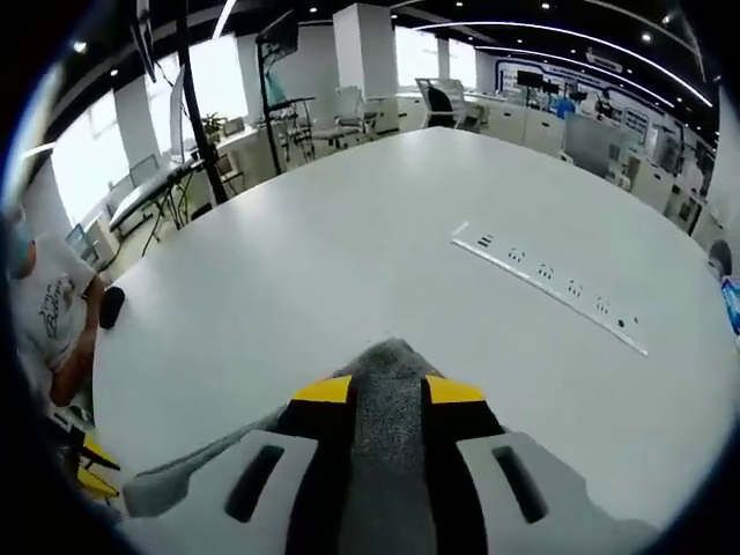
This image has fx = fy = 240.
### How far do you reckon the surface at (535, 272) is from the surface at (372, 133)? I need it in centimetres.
371.3 cm.

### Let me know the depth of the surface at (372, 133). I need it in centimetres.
329.6 cm.

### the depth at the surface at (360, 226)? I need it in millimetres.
325 mm.

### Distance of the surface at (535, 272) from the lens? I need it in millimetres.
236 mm.

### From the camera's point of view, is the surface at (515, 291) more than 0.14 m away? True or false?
True.

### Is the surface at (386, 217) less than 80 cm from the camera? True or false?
True.

